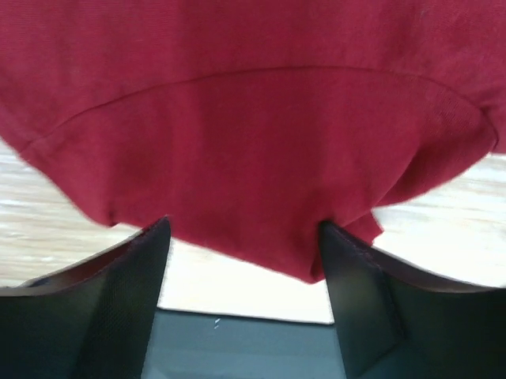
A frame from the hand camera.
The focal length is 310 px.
Straight-line range from the fingertips to the red t-shirt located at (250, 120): 2.0 inches.
